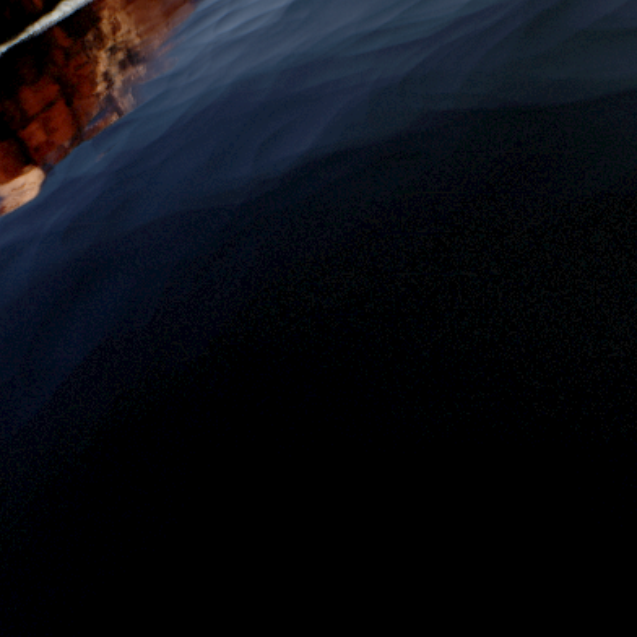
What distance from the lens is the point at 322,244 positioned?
13.1 m

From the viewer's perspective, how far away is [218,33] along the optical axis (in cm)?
2684

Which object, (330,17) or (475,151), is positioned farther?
(330,17)

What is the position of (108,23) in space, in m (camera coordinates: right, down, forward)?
(-15.38, -21.17, 36.97)

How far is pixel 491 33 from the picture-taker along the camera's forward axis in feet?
57.9

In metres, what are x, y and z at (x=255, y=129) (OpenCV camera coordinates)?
(-2.33, -6.53, 18.42)

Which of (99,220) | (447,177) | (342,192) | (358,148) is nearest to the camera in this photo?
(447,177)

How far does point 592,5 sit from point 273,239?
11529mm

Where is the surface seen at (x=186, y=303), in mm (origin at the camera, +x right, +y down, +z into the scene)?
(-3483, -380, 13074)

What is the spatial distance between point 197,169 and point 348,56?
279 inches

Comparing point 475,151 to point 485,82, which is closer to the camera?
point 475,151

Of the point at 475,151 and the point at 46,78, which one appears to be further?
the point at 46,78

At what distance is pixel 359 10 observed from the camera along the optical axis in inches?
886

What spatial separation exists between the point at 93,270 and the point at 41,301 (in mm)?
1904

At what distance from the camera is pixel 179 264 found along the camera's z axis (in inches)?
565

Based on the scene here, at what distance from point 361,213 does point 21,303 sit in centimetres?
1089

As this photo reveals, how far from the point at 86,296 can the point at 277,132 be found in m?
8.32

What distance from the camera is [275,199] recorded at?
593 inches

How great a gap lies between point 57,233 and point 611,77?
669 inches

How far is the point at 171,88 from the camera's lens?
78.3 feet

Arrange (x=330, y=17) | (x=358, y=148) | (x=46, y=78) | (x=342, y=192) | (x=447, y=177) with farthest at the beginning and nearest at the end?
(x=46, y=78) > (x=330, y=17) > (x=358, y=148) > (x=342, y=192) > (x=447, y=177)

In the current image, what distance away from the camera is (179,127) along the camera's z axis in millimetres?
20620

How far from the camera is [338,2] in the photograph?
78.6 ft
